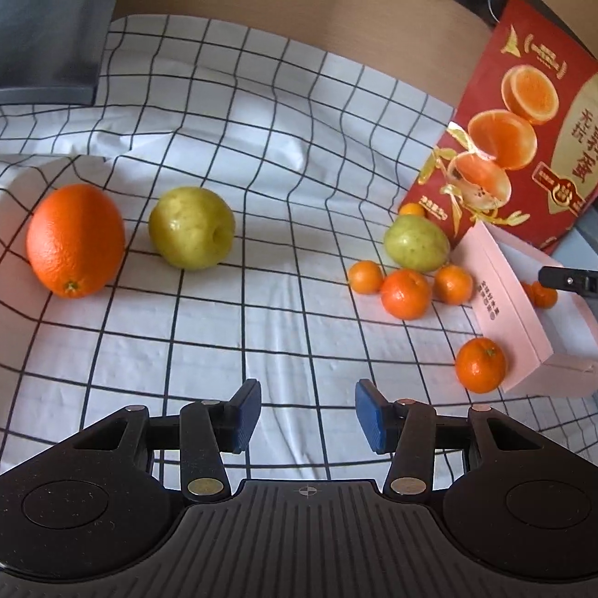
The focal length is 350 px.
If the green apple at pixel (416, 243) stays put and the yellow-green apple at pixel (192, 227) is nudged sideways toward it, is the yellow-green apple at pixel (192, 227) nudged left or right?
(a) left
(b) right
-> (b)
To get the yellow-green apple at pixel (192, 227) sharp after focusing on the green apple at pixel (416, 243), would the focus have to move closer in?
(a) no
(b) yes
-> (b)
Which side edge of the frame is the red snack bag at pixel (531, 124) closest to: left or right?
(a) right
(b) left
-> (a)
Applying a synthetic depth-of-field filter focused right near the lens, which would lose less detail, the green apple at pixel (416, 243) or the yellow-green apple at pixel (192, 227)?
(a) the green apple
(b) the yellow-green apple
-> (b)
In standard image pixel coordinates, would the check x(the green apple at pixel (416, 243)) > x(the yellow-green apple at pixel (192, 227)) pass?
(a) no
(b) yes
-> (b)
